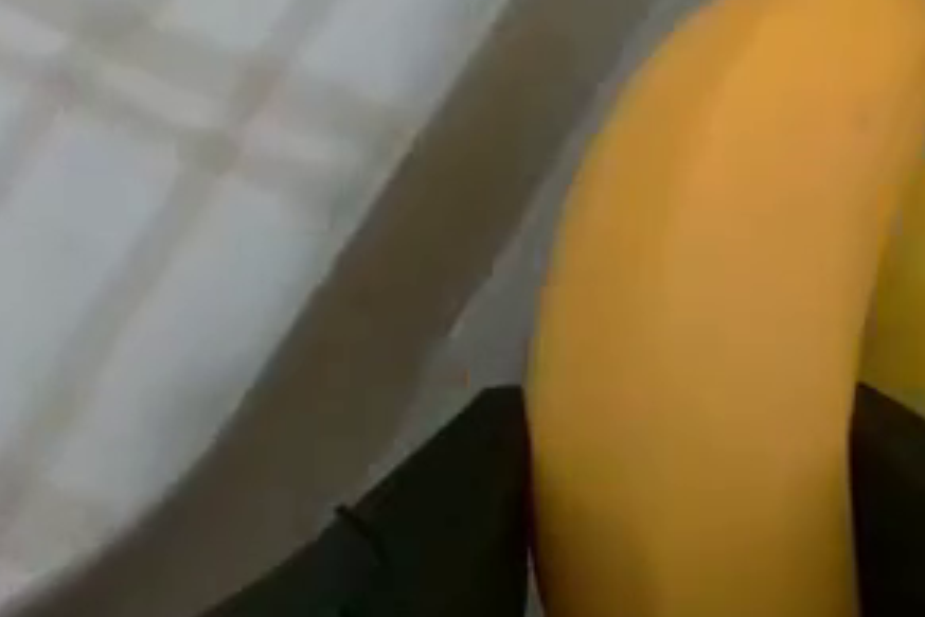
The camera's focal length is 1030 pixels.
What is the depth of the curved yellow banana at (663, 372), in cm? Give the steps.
True size ≈ 3.0 cm
Opposite edges: (533, 352), (853, 401)
Size in the image = √((853 − 533)² + (401 − 352)²) = 324 px
Depth = focal length × true size / size in the image = 1030 × 3.0 / 324 = 9.5 cm
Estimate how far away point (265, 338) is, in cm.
14.3
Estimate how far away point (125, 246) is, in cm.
14.7
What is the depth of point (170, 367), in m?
0.141
